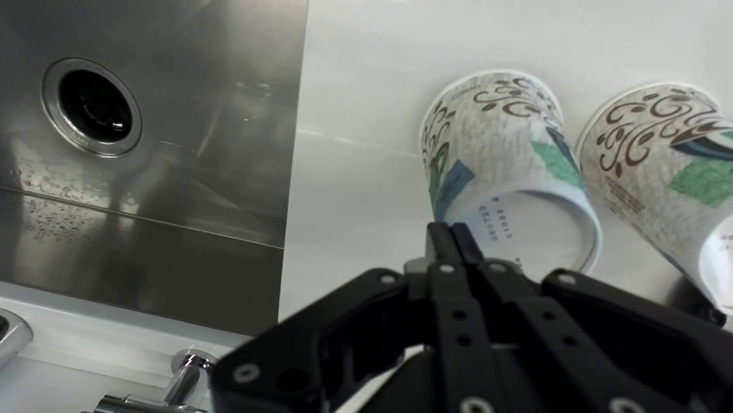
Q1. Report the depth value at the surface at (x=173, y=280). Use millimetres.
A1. The depth is 487 millimetres.

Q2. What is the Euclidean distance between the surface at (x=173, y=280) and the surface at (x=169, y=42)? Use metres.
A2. Close to 0.262 metres.

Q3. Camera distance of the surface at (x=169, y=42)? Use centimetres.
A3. About 44.5 centimetres.

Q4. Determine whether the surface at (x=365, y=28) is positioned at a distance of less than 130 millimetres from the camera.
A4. No

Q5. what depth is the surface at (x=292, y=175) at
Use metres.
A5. Close to 0.309 metres.

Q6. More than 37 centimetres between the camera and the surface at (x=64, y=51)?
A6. Yes

